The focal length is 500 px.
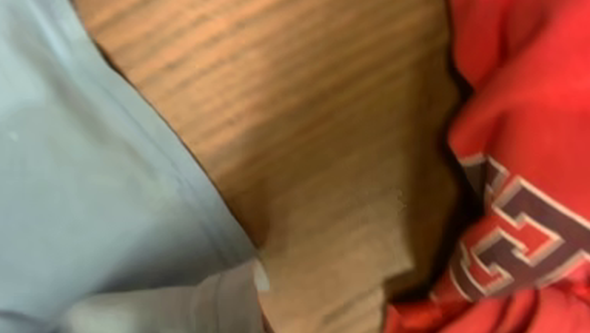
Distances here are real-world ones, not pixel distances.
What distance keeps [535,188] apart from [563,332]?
7.1 cm

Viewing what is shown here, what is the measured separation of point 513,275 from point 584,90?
6.3 cm

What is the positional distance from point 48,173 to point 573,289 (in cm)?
22.5

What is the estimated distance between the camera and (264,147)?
218 mm

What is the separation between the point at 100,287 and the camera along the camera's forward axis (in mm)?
230

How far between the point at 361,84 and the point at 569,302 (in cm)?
11.7

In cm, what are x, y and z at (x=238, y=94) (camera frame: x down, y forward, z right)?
(-3.0, 21.1, -2.4)

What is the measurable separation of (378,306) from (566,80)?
0.126 m

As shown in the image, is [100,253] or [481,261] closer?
[481,261]

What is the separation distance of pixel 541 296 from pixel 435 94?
0.089m

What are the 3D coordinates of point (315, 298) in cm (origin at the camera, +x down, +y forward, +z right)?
(6.3, 23.7, 0.9)

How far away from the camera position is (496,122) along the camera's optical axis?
0.588 ft

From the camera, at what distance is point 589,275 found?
20.5 centimetres

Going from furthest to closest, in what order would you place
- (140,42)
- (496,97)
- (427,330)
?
(427,330), (140,42), (496,97)

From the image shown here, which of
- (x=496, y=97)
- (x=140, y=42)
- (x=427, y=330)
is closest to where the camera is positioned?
(x=496, y=97)

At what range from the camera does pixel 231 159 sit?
8.59 inches

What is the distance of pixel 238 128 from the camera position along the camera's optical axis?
21.5 centimetres

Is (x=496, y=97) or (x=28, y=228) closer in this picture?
(x=496, y=97)

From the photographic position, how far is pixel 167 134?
0.214 m

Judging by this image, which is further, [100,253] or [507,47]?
[100,253]

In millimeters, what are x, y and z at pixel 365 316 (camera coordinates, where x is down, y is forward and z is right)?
(72, 240, 33)

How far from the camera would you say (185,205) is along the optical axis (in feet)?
0.729

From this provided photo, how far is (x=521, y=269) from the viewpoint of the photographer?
17.5 centimetres
